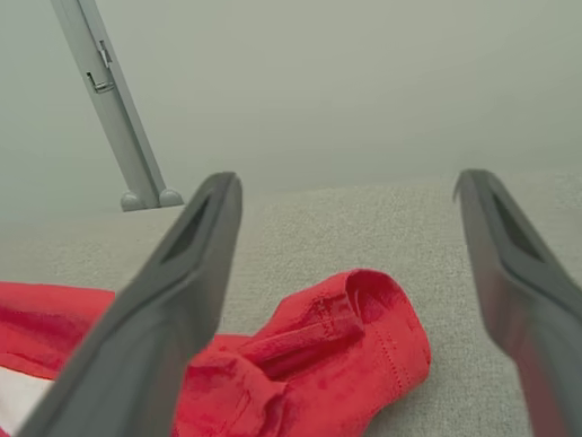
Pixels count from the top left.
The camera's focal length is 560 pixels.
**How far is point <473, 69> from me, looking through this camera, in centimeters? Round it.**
~65 centimeters.

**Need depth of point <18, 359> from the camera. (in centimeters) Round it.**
~31 centimeters.

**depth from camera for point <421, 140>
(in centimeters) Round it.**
~72 centimeters.

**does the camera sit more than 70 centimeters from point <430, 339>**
No.

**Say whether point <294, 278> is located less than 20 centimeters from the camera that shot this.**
No.

